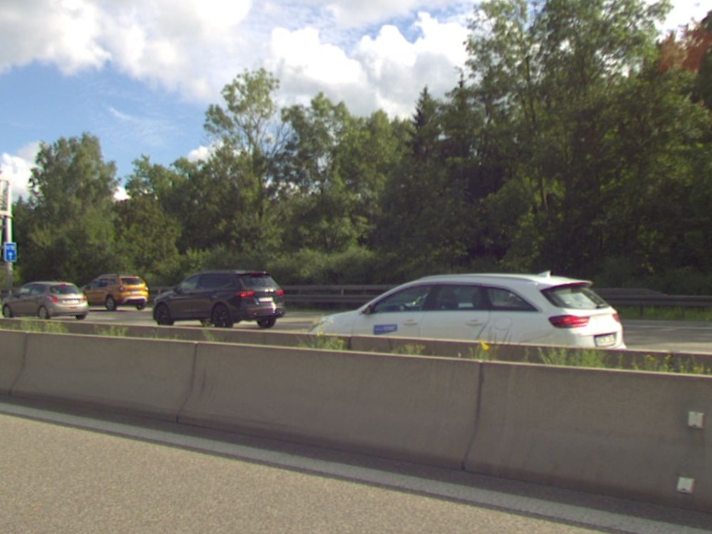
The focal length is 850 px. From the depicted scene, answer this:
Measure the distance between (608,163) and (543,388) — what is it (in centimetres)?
3294

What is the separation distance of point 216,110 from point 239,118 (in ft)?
13.6

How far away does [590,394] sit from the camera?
6.02 meters

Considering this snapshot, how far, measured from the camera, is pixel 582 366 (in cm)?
619

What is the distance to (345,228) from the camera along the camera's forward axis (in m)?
48.0

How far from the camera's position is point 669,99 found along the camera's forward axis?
3844cm

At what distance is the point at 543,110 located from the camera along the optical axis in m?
38.7

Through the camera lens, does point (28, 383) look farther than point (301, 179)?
No

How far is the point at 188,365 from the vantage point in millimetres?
8864

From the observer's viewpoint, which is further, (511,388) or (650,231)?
(650,231)

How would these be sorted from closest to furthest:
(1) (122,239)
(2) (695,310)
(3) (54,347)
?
(2) (695,310)
(3) (54,347)
(1) (122,239)

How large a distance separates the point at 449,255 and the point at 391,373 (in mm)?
32361

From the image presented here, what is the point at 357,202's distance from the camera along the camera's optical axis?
49.2 m

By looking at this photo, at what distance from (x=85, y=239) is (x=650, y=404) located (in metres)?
57.1

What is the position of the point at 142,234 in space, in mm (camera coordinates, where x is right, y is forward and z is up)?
(-16419, 64902, 2440)

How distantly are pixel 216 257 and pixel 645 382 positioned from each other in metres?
44.3

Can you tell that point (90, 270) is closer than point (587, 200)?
No

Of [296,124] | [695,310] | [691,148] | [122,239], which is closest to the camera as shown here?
[695,310]

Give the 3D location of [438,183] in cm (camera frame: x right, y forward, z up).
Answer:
(383, 3938, 378)

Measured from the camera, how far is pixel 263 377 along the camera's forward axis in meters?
8.13

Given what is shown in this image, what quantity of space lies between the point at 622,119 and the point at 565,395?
34867 millimetres

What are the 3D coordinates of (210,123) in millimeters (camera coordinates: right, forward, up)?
(-9607, 55782, 9194)

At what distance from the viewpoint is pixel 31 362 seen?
10.9 m
